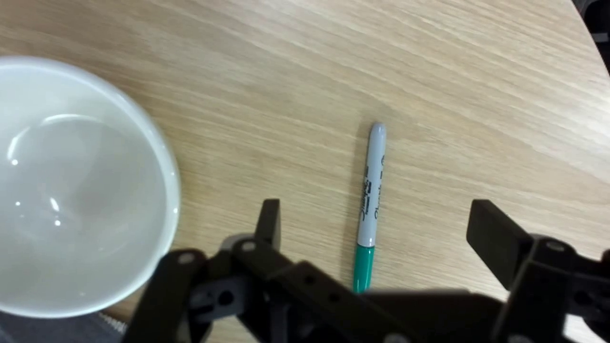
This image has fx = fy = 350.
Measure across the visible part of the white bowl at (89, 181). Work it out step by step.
Physical size ~ 12.1 cm
Opposite edges: (90, 73), (90, 312)
Apparent size = 312 - 73 = 239 px
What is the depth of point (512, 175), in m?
0.250
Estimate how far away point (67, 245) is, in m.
0.208
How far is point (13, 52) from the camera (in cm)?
20.4
